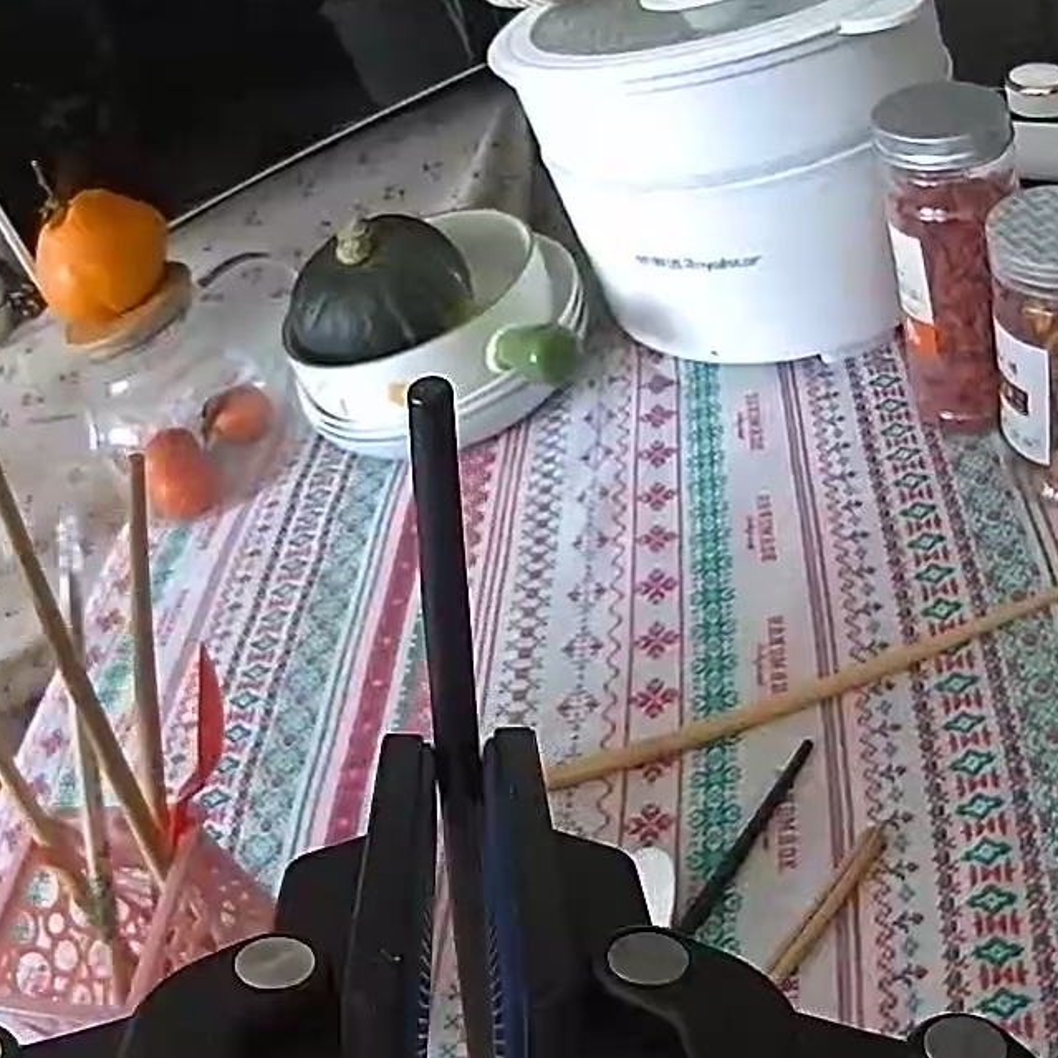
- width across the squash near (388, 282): 9.7 cm
